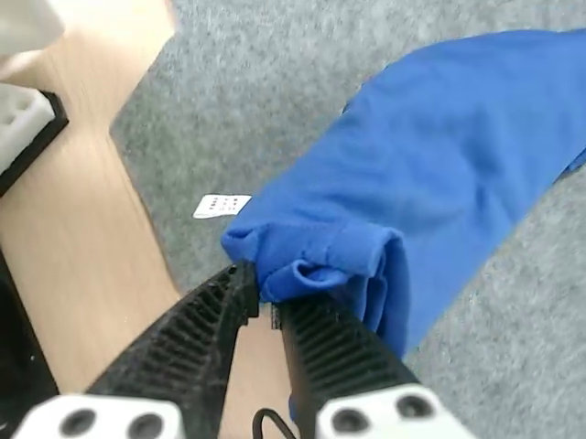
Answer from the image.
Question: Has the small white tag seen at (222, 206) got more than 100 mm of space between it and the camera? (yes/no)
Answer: Yes

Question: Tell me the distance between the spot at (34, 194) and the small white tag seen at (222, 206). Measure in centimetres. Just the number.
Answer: 9.2

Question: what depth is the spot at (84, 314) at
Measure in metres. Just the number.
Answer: 0.206

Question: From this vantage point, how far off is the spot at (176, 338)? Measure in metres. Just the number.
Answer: 0.097

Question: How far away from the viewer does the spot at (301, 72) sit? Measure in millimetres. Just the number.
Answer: 233

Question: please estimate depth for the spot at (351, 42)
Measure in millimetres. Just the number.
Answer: 239

